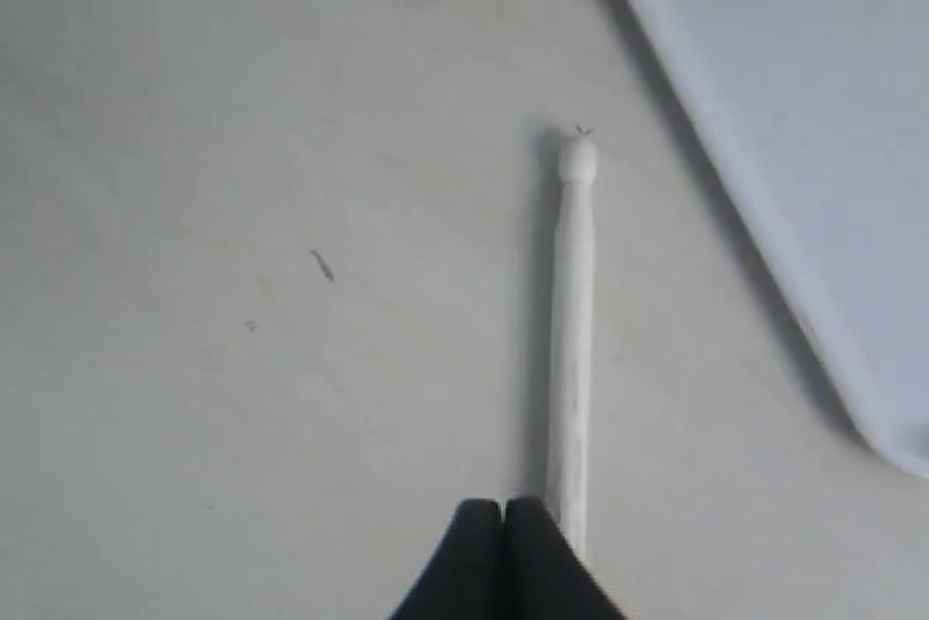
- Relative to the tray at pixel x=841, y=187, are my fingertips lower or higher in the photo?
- lower
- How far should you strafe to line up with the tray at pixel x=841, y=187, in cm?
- 13.2 cm to the right
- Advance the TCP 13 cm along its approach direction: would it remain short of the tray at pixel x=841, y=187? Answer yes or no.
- yes
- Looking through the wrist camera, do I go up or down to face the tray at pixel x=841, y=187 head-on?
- up
